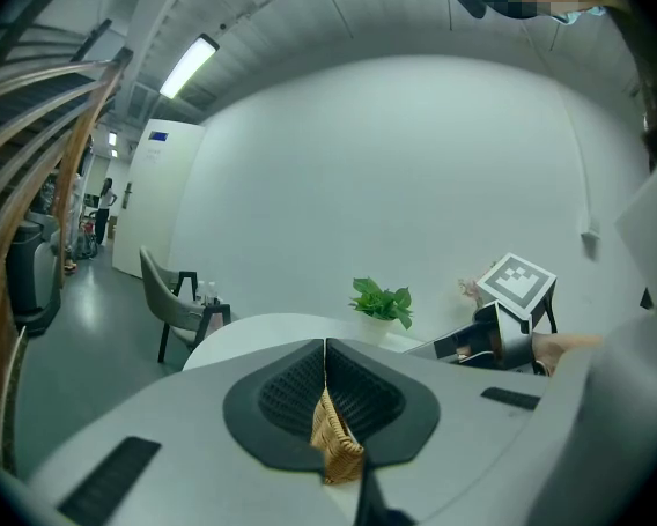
Which is further off, the point at (211,259) or the point at (171,177)? Answer: the point at (171,177)
Distance from the point at (249,187) to the point at (272,161)? Answer: around 23.7 centimeters
I'm trying to figure out if the point at (378,309) or the point at (237,271) is closer to the camera. Which? Answer: the point at (378,309)
